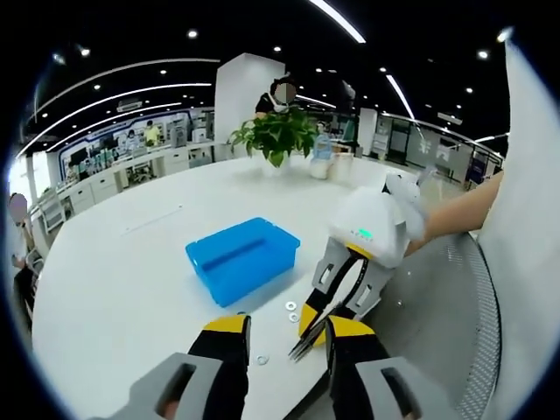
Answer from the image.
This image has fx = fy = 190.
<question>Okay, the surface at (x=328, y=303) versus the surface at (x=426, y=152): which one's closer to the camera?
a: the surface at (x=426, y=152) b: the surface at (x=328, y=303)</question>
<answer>b</answer>
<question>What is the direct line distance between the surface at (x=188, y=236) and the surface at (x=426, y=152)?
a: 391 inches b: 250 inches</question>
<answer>b</answer>
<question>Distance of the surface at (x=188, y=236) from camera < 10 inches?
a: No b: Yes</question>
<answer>a</answer>
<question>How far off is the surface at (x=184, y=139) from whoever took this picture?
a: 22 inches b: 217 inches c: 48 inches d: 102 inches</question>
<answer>d</answer>
